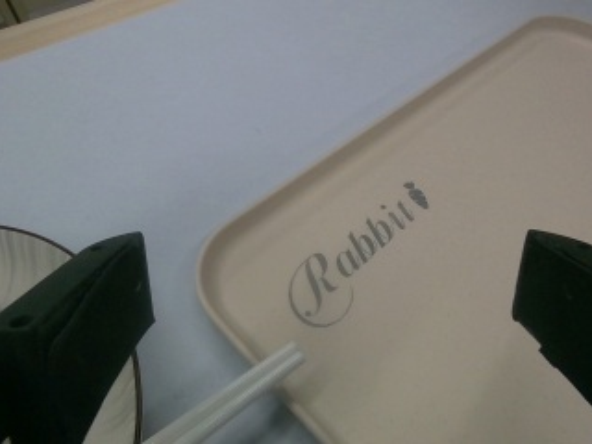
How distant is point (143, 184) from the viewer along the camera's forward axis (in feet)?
0.727

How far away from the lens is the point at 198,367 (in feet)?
0.530

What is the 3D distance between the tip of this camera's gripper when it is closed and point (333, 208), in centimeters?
9.9

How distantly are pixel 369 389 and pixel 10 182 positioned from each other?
21.6 cm

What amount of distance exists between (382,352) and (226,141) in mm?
152

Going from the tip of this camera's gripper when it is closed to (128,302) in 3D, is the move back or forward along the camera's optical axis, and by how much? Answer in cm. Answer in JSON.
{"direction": "back", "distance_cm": 3.2}

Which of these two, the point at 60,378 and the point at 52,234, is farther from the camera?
the point at 52,234

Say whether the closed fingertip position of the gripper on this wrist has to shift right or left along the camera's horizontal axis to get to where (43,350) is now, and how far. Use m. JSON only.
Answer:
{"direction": "left", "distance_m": 0.045}

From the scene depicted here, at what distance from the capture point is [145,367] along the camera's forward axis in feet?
0.527

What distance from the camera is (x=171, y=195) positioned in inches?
8.55

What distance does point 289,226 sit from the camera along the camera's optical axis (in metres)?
0.202

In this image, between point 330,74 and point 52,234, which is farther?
point 330,74

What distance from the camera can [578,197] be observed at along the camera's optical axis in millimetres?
223

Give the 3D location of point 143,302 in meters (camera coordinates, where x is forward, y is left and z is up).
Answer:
(0.087, 0.033, -0.017)

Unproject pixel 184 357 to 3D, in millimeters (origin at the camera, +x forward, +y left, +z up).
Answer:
(164, 46, -56)

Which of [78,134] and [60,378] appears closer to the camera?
[60,378]

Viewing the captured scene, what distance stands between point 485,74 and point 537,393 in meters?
0.227

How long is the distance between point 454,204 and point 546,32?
228mm

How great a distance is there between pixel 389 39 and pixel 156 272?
26.3cm

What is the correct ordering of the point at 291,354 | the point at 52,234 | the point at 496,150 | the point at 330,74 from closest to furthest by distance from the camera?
the point at 291,354 → the point at 52,234 → the point at 496,150 → the point at 330,74

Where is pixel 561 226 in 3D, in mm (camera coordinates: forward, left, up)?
(210, -139, -2)

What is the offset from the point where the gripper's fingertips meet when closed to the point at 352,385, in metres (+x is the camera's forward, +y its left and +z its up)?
(0.042, -0.013, -0.056)

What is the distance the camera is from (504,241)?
0.664ft

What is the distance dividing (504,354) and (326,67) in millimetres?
224

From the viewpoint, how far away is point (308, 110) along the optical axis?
10.51 inches

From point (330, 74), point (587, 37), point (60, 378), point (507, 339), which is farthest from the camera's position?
point (587, 37)

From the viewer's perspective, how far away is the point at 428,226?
0.206 meters
